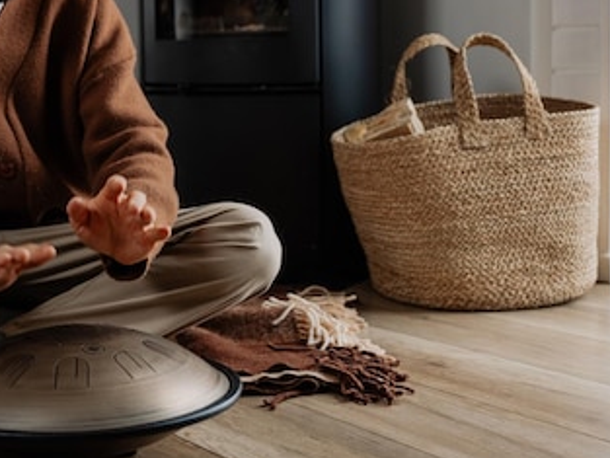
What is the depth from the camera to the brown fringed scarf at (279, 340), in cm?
195.5
